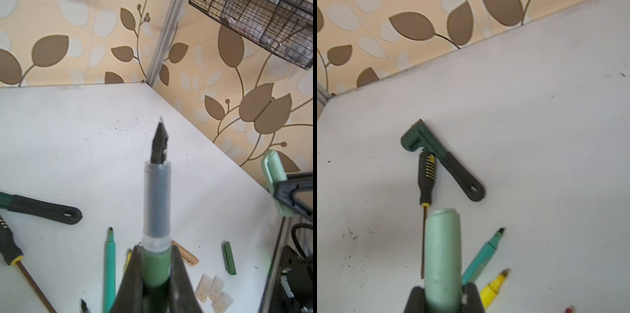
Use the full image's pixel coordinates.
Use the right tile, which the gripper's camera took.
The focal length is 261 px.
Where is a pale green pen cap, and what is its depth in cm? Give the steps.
Pixel: (443, 248)
Edges: (425, 300), (461, 300)
Span in the image = 461 - 425 = 36 px
True span ≈ 1.2 cm
Depth = focal length · true span / span in the image = 261 · 1.2 / 36 = 8.7 cm
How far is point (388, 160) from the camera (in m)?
0.527
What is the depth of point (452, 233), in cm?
8.8
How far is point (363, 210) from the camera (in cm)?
48.1
